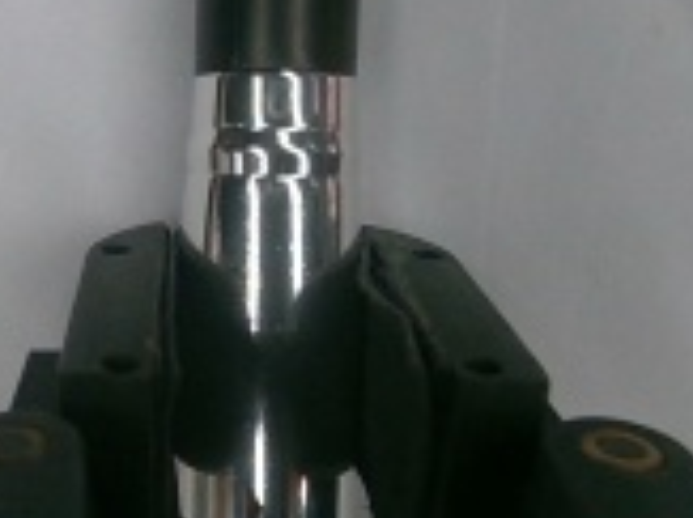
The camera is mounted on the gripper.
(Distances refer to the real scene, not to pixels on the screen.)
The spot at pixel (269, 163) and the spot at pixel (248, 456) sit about 2.7 cm from each other.
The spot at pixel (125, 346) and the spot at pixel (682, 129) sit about 7.2 cm from each other.
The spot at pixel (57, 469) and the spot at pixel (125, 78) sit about 5.1 cm from each other.
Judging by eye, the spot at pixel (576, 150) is 11.2 cm from the camera.
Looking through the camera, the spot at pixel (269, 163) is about 8.4 cm away.
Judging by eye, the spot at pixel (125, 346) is 7.4 cm from the camera.
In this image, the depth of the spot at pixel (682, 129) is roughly 11.4 cm.
